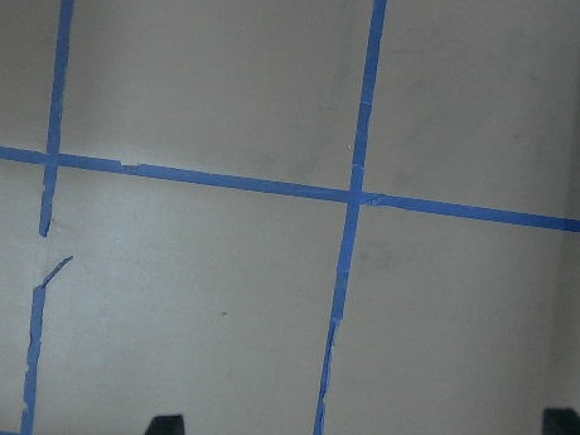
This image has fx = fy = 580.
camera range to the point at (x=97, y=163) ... 0.482 m
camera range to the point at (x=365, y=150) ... 0.472 m
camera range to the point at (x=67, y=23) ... 0.469 m
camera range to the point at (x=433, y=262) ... 0.481 m
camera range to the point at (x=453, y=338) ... 0.488 m
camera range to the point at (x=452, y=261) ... 0.480 m
